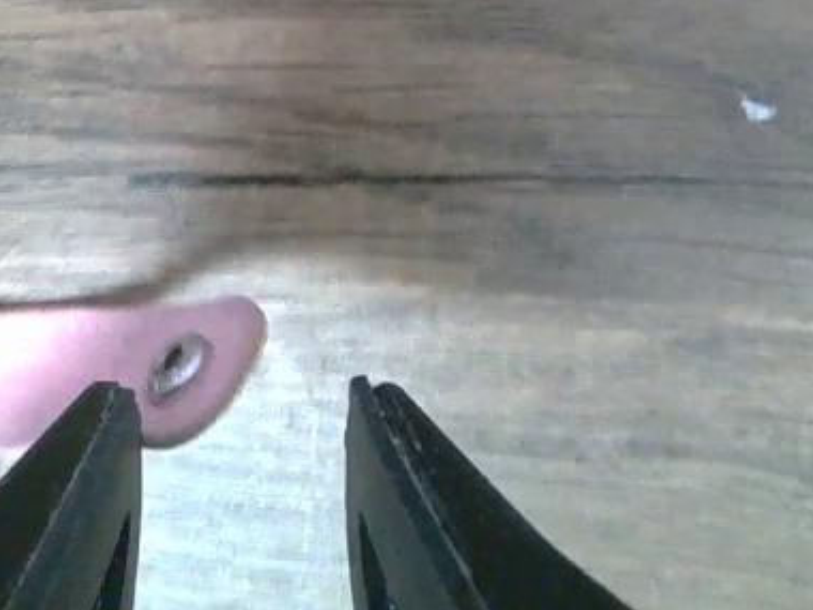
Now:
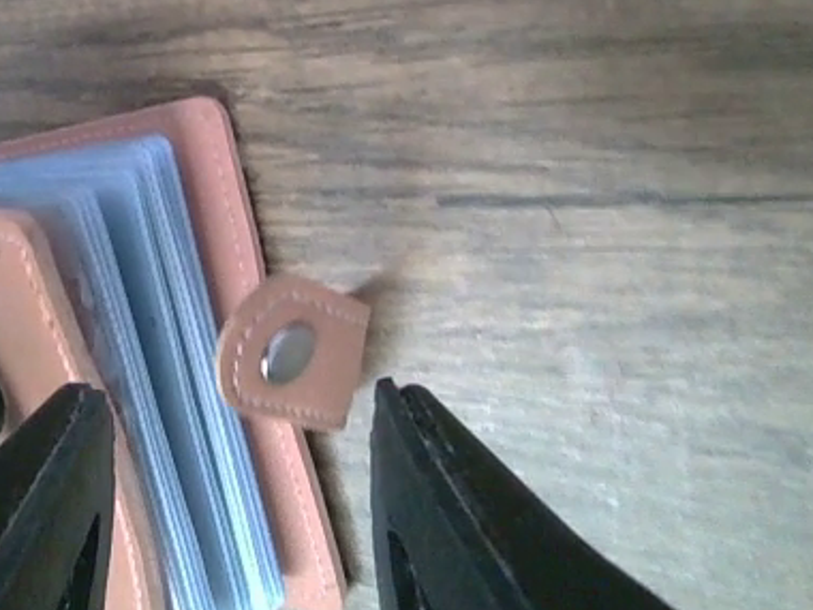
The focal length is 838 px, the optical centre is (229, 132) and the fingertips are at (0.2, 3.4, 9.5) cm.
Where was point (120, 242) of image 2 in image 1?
out of view
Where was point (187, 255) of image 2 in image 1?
out of view
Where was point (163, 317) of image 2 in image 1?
out of view
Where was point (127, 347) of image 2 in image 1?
out of view
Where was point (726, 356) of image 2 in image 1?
[424, 344]
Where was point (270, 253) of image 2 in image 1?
out of view
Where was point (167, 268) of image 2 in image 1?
out of view
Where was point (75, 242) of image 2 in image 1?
out of view
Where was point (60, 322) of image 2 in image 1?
out of view
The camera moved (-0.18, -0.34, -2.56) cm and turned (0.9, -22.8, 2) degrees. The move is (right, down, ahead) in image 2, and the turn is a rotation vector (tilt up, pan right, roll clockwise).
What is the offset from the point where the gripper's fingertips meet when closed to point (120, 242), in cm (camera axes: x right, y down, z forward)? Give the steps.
Match in image 1: out of view, so can't triangulate
Depth ≈ 14.7 cm
Right of the camera = (x - centre x) · depth / focal length = (120 - 229) · 14.7 / 838 = -1.9 cm
Down from the camera = (y - centre y) · depth / focal length = (242 - 132) · 14.7 / 838 = 1.9 cm
Offset = (right, down, depth) - fingertips = (-1.9, 1.9, 14.7) - (0.2, 3.4, 9.5) = (-2.1, -1.5, 5.2) cm
Between the fingers? no
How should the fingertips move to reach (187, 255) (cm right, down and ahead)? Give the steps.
Match in image 1: out of view, so can't triangulate
Depth ≈ 15.3 cm
Right of the camera = (x - centre x) · depth / focal length = (187 - 229) · 15.3 / 838 = -0.8 cm
Down from the camera = (y - centre y) · depth / focal length = (255 - 132) · 15.3 / 838 = 2.2 cm
Offset = (right, down, depth) - fingertips = (-0.8, 2.2, 15.3) - (0.2, 3.4, 9.5) = (-1.0, -1.2, 5.8) cm
Between the fingers? no
